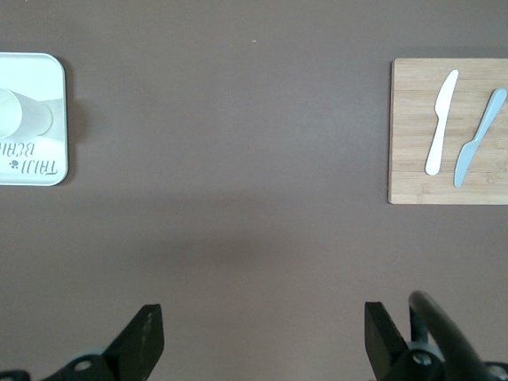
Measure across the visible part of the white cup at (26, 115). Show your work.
True size ≈ 6.7 cm
Edge pixels: (26, 97), (26, 138)
Size in pixels = 138 - 97 = 41 px
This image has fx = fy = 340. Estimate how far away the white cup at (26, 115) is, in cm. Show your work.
Depth = focal length × true size / size in pixels = 340 × 6.7 / 41 = 55.6 cm
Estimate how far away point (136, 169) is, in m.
0.583
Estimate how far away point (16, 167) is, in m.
0.580
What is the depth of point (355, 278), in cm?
59.5
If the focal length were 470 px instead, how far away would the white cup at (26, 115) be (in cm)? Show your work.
Depth = focal length × true size / size in pixels = 470 × 6.7 / 41 = 76.8 cm
